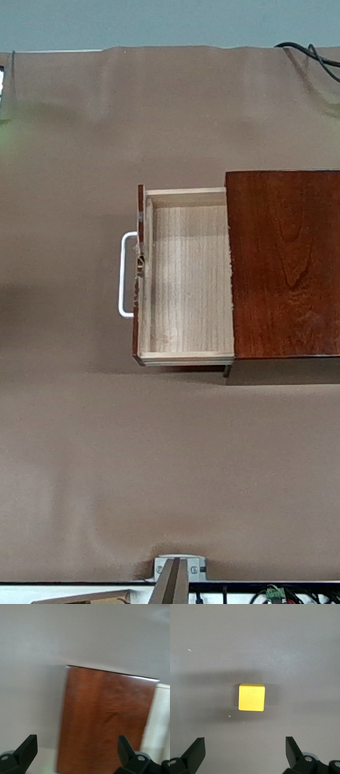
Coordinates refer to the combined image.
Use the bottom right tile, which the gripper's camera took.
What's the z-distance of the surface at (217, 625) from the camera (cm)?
29.1 centimeters.
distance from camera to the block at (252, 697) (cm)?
26.6 centimeters.
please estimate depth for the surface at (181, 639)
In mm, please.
294 millimeters.
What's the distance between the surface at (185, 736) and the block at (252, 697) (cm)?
19.7 centimeters.
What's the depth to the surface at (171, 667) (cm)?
30.2 centimeters.
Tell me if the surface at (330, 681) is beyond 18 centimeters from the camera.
Yes.
